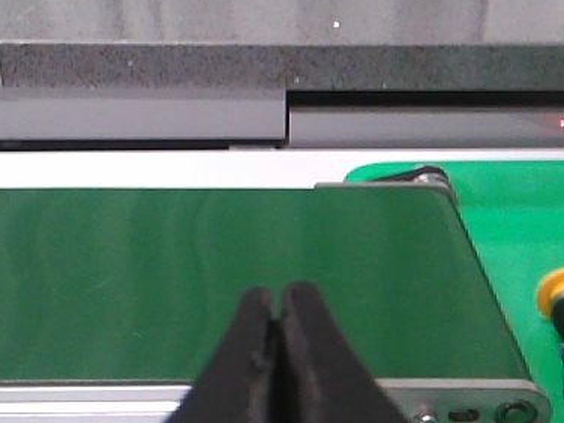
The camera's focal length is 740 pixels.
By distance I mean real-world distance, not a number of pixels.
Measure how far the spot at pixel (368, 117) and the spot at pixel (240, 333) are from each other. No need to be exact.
Approximately 52 centimeters.

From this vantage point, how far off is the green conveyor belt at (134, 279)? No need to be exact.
The camera is 34 centimeters from the green conveyor belt at (134, 279).

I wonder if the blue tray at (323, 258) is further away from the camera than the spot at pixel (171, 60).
I can't answer that: there isn't a blue tray in the photo.

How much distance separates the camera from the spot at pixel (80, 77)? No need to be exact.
The depth is 56 centimeters.

